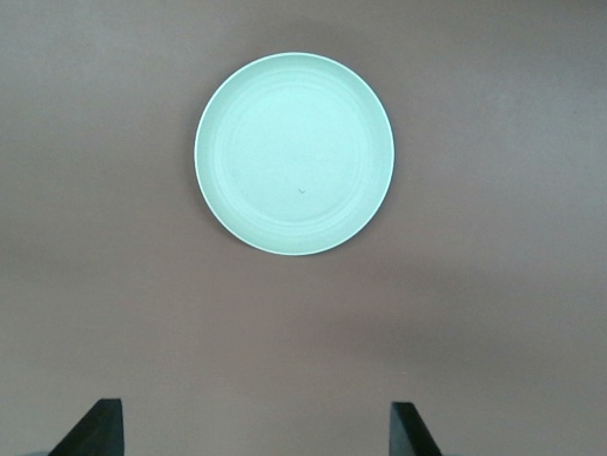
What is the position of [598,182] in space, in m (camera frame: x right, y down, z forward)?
(0.354, -0.054, 0.554)

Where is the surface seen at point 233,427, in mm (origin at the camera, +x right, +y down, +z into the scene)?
(-95, 268, 597)

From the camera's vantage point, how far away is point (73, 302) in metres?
0.558

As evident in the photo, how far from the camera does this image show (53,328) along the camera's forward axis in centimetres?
56.3

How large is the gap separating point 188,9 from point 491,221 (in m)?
0.427

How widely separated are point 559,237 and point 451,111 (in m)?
0.209

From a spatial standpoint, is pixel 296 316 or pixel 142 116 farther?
pixel 296 316

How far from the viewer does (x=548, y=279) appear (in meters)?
0.574

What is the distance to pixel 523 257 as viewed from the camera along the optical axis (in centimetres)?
56.8

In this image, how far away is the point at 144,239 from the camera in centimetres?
54.7

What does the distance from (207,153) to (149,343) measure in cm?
25.5

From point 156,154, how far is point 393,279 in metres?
0.323

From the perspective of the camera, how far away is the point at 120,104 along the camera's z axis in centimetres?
51.7

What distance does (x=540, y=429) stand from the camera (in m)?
0.613

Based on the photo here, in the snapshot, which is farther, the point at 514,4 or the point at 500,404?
the point at 500,404

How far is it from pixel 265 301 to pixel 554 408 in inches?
16.39

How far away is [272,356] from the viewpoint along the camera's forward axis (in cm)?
58.0

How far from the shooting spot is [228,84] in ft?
1.639

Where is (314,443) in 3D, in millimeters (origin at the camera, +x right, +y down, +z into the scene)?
(14, 293, 605)

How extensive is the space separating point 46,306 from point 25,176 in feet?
0.532

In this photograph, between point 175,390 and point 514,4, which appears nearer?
point 514,4
